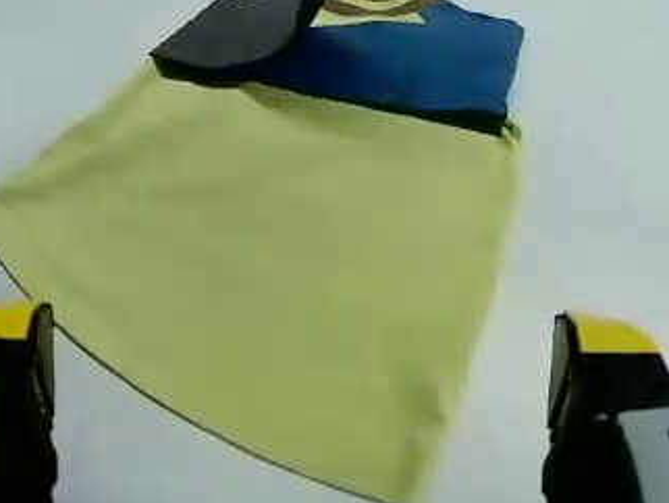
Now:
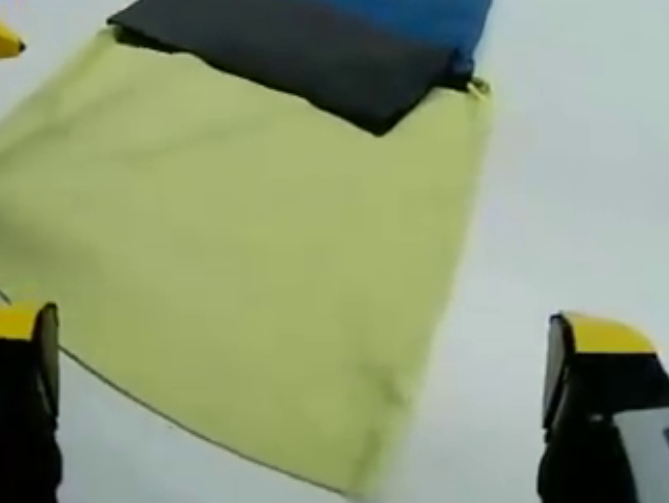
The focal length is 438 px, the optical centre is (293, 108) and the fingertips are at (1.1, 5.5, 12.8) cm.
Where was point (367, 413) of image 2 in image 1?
[406, 429]
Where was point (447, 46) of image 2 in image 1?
[481, 89]
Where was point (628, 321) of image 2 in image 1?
[633, 322]
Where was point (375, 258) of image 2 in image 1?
[413, 286]
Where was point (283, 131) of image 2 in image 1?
[323, 164]
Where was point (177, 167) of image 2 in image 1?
[225, 199]
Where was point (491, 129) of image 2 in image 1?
[522, 171]
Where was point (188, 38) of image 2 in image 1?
[229, 74]
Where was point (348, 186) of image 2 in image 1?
[387, 218]
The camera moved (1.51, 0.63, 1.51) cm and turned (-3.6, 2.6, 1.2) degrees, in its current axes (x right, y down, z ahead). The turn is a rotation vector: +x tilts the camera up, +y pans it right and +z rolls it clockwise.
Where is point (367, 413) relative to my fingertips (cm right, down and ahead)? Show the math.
Match in image 1: (406, 429)
Lens distortion: too large to triangulate
Estimated depth ≈ 13.7 cm
Right of the camera ≈ 2.9 cm
Down from the camera ≈ 11.8 cm
Offset = (right, down, depth) - fingertips = (2.9, 11.8, 13.7) - (1.1, 5.5, 12.8) = (1.8, 6.3, 0.9) cm
Would the fingertips close on that exact spot? no
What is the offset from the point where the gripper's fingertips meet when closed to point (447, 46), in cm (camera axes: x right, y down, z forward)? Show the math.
Match in image 1: (481, 89)
Lens distortion: too large to triangulate
Estimated depth ≈ 29.1 cm
Right of the camera ≈ 10.8 cm
Down from the camera ≈ -4.3 cm
Offset = (right, down, depth) - fingertips = (10.8, -4.3, 29.1) - (1.1, 5.5, 12.8) = (9.7, -9.8, 16.3) cm
Would the fingertips close on that exact spot? no
